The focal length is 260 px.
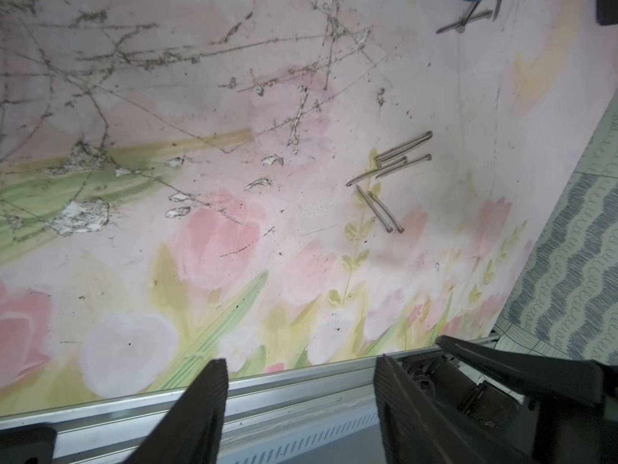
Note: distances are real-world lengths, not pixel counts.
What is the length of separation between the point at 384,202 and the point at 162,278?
21.0 centimetres

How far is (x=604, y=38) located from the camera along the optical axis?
413mm

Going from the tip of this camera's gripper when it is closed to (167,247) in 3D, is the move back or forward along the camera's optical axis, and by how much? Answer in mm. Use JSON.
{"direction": "forward", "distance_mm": 74}

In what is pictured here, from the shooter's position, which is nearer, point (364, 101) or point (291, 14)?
point (291, 14)

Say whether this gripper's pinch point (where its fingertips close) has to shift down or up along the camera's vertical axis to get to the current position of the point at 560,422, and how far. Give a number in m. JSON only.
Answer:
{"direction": "down", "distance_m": 0.062}

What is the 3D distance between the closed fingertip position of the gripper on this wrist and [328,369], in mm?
249

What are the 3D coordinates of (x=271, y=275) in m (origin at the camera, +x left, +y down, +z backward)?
(0.033, 0.035, -0.226)

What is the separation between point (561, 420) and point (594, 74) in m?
0.545

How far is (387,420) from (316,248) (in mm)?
162

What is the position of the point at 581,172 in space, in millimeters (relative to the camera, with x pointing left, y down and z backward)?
(-605, -125, -597)

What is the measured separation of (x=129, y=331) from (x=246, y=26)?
0.200m

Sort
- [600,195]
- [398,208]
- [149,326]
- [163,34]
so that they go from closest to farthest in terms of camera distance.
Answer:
[163,34], [149,326], [398,208], [600,195]

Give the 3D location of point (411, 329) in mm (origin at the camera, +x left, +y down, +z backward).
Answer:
(-154, 137, -401)

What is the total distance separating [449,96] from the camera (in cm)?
26.8

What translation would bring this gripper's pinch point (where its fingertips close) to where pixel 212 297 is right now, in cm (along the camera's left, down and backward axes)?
(7.3, -0.1, -10.6)

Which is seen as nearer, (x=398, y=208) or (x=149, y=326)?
(x=149, y=326)

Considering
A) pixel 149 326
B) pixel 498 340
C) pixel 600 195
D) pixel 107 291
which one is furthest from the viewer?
pixel 498 340

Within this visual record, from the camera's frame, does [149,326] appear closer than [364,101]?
Yes

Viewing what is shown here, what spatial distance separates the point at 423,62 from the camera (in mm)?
234

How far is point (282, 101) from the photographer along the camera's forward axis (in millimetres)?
178

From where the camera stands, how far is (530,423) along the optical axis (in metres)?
0.186

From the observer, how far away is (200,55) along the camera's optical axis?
144 mm

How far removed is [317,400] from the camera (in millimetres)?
327

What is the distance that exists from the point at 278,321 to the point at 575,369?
205 mm

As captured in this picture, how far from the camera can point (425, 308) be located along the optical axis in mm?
403

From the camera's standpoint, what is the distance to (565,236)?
603 mm

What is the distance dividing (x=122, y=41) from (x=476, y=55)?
1.027 ft
